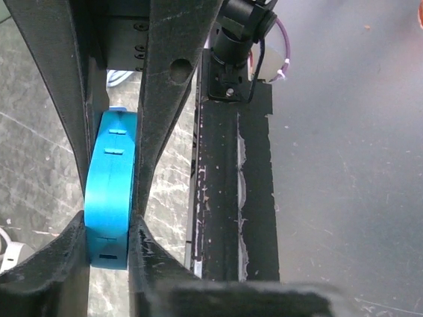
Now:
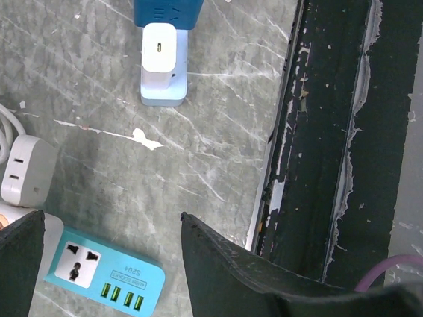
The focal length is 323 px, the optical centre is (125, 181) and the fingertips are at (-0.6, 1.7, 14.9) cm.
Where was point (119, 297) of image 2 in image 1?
out of view
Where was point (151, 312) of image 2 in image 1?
out of view
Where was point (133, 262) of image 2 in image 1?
out of view
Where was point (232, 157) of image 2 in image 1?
[163, 246]
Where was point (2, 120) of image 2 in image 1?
out of view
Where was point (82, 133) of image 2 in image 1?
[53, 239]
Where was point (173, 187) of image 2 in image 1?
[122, 273]
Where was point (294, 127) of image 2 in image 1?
[202, 221]
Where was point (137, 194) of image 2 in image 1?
[96, 280]
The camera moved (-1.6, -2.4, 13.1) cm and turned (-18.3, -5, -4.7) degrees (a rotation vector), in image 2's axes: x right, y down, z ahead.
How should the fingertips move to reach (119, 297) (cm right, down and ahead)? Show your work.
In image 1: out of view, so can't triangulate
Depth ≈ 28.7 cm
Right of the camera = (x - centre x) · depth / focal length = (119 - 125) · 28.7 / 323 = -0.5 cm
Down from the camera = (y - centre y) · depth / focal length = (297 - 181) · 28.7 / 323 = 10.3 cm
From the fingertips = (right, down, depth) - fingertips = (-0.5, 10.3, 28.7) - (-0.6, 1.7, 14.9) = (0.1, 8.6, 13.8) cm
Is that point where the fingertips would close? no
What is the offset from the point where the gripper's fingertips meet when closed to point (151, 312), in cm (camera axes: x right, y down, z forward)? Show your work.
In image 1: out of view, so can't triangulate
Depth ≈ 28.5 cm
Right of the camera = (x - centre x) · depth / focal length = (151 - 125) · 28.5 / 323 = 2.3 cm
Down from the camera = (y - centre y) · depth / focal length = (312 - 181) · 28.5 / 323 = 11.6 cm
From the fingertips = (right, down, depth) - fingertips = (2.3, 11.6, 28.5) - (-0.6, 1.7, 14.9) = (2.9, 9.9, 13.6) cm
Is that point where the fingertips would close? no
